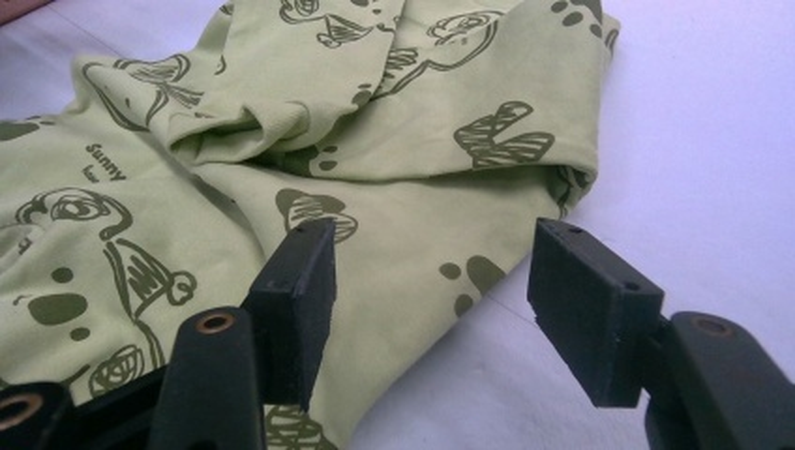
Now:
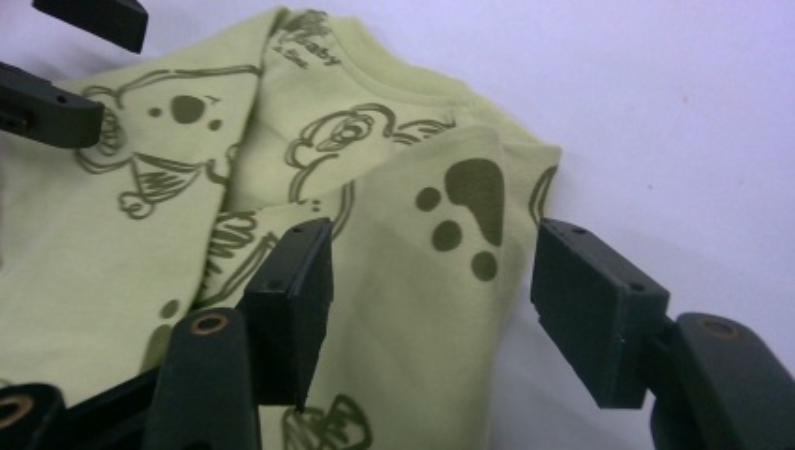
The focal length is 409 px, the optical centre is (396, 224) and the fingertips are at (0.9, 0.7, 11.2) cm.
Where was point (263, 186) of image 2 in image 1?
[416, 43]
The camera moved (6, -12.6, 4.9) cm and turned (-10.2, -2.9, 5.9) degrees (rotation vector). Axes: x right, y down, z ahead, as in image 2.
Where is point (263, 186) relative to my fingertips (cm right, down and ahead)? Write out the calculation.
In image 1: (416, 43)
Lens distortion: small
With the camera's turn undone = (416, 43) rotated by (10.2, 2.9, -5.9) degrees = (415, -56)
Disparity in y = -56 - 186 = -242 px
Pixels from centre = -56 - 224 = -280 px
Depth = (focal length · move down - pixels from centre · move ahead) / disparity = (409 · (-12.6) - (-280) · 4.9) / (-242) = (-5153.4 - (-1372)) / (-242) = -3781.4 / (-242) = 15.6 cm
Right of the camera = (x - centre x) · depth / focal length = (263 - 396) · 15.6 / 409 = -5.1 cm
Down from the camera = (y - centre y) · depth / focal length = (186 - 224) · 15.6 / 409 = -1.4 cm
From the fingertips = (right, down, depth) - fingertips = (-5.1, -1.4, 15.6) - (0.9, 0.7, 11.2) = (-6.0, -2.1, 4.4) cm
Between the fingers? no
